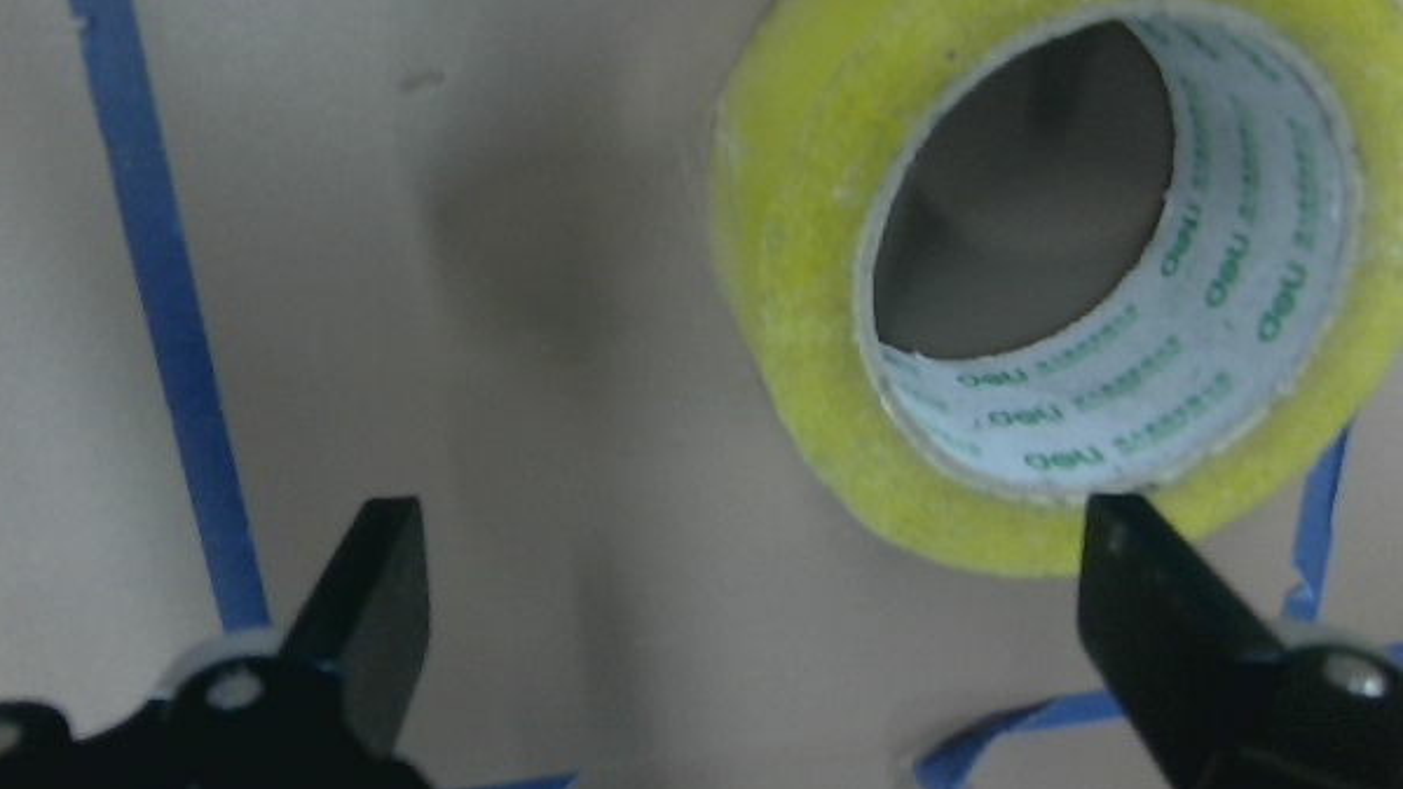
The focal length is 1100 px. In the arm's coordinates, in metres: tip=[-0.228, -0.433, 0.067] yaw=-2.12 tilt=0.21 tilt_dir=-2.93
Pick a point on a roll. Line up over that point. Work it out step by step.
Roll: pixel (1240, 342)
Going straight down, the gripper lands at: (693, 350)
Error right in the image ≈ 0.092 m
Error up in the image ≈ 0.009 m
Image right, in the arm's axes = (cos(yaw), sin(yaw)) = (cos(-2.12), sin(-2.12)) = (-0.522, -0.853)
Image up, in the arm's axes = (-sin(yaw), cos(yaw)) = (0.853, -0.522)
Move = error right · image right + error up · image up = 0.092 · (-0.522, -0.853) + 0.009 · (0.853, -0.522) = (-0.040, -0.083) m
Target = tip + move = (-0.228, -0.433) + (-0.040, -0.083) = (-0.268, -0.516) m
Distance to move = √((-0.040)² + (-0.083)²) = 0.092 m
Lined up before moving (within 0.02 m)? 0.092 ≥ 0.02, so no
